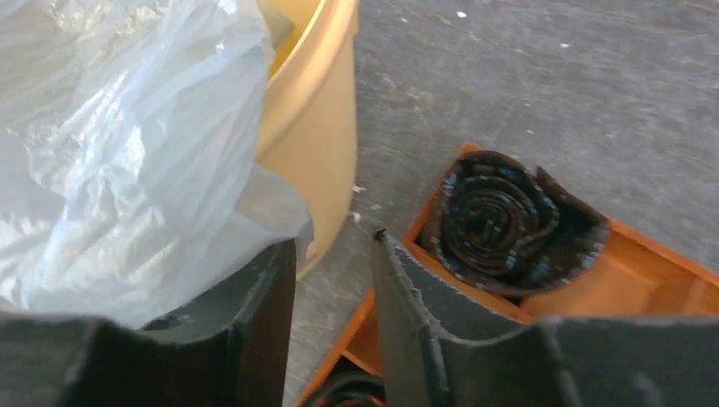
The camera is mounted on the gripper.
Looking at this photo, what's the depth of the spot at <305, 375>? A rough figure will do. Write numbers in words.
Three hundred twenty-six millimetres.
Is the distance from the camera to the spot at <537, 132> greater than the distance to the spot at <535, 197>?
Yes.
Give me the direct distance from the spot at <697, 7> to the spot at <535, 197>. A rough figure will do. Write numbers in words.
Two hundred eighty-two millimetres.
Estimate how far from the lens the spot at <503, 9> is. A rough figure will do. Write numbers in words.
Four hundred twenty-three millimetres.
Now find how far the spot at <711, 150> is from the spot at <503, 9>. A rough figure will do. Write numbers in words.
Two hundred eleven millimetres.
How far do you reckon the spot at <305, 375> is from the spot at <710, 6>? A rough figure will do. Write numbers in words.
Four hundred eighty millimetres.
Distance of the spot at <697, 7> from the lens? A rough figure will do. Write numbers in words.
Four hundred thirteen millimetres.
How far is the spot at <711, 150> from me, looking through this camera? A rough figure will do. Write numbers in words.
Three hundred sixty-eight millimetres.
